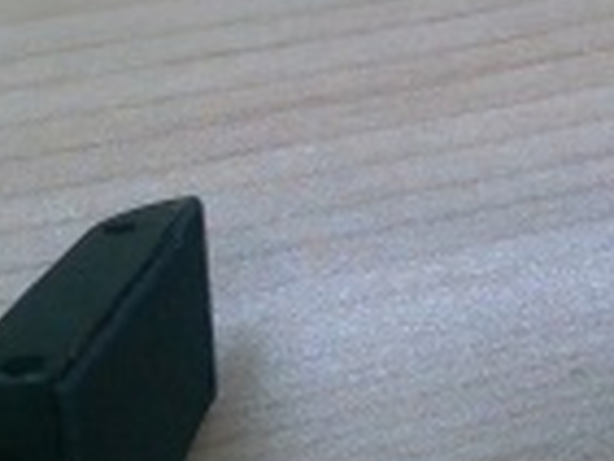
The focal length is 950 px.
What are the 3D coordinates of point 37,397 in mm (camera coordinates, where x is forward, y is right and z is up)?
(65, -17, -11)

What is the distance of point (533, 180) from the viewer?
0.121m

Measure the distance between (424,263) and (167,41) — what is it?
0.050 metres

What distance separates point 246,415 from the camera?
4.36 inches

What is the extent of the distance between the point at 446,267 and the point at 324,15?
0.143ft

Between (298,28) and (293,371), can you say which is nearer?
(293,371)

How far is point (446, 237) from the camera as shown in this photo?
11.9cm

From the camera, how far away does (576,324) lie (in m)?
0.111

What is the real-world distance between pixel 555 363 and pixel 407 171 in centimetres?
3.2

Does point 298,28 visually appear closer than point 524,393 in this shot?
No

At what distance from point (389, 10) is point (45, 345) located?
8.3 centimetres

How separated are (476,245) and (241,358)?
0.032 meters

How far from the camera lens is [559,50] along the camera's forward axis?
0.130 m

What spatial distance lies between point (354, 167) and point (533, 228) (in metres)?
0.025

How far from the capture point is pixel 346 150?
0.126 metres

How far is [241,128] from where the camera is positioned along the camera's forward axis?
0.129 meters

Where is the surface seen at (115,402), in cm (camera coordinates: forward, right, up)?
(7.3, -1.4, -1.3)

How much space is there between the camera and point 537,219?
118 mm

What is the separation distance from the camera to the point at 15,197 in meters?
0.127

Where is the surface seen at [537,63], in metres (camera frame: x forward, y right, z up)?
(0.129, 0.032, 0.024)
